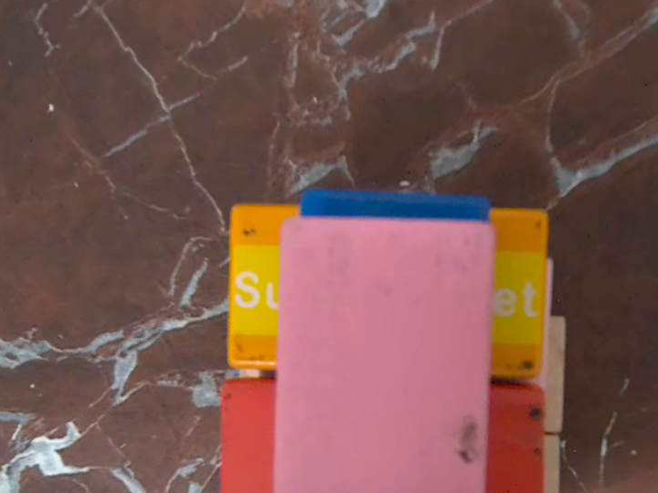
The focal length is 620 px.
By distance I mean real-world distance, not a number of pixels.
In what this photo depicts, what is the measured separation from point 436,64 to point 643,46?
50mm

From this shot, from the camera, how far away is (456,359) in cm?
7.9

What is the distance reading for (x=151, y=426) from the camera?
0.165 m

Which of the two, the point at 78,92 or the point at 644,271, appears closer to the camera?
the point at 644,271

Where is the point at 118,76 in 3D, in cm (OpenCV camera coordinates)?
(-5.3, -3.9, 17.8)

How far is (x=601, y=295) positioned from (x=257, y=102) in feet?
0.321

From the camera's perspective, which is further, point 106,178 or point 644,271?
point 106,178

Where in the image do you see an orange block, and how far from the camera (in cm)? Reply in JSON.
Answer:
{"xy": [252, 287], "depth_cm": 11.7}

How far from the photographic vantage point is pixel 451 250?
0.081 meters

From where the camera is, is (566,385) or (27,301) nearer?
(566,385)

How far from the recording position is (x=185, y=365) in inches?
6.48

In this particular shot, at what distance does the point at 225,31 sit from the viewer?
0.173 metres

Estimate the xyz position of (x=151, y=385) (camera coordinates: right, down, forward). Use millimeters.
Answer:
(-46, 36, 166)

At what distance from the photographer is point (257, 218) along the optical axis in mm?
119

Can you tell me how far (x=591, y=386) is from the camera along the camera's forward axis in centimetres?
14.3

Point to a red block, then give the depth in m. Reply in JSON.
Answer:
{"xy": [246, 460], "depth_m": 0.113}

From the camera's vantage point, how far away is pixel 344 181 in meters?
0.162
